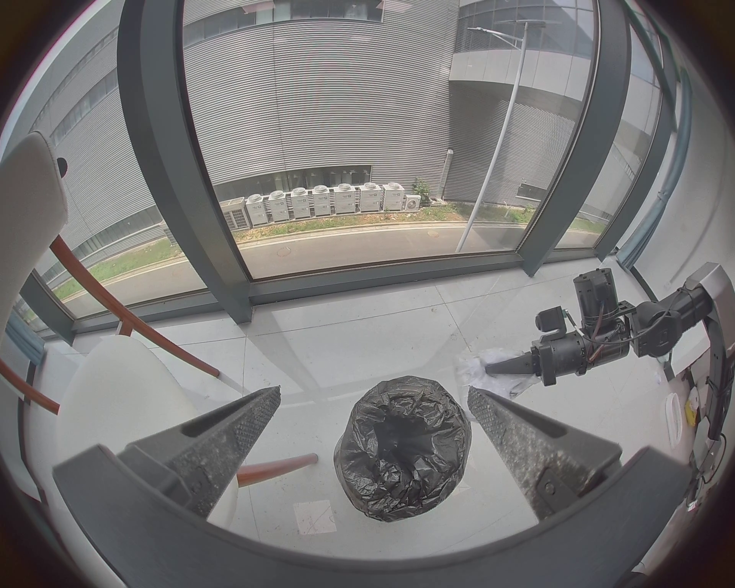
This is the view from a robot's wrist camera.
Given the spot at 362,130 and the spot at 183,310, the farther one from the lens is the spot at 183,310.
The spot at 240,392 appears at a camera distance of 530 mm.
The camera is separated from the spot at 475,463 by 435 mm.
